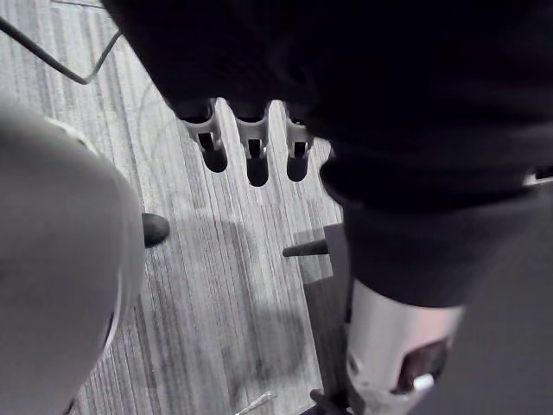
nearer the camera? the point at <530, 43> or the point at <346, 146> Answer: the point at <530, 43>
How much distance separates the camera from the point at <241, 267>? Answer: 57.7 centimetres
For this image, is the camera closer to the point at <274, 179> or not, when compared with the point at <255, 158>? Answer: no
Which is farther out, the point at <431, 328> or the point at <239, 232>? Answer: the point at <239, 232>
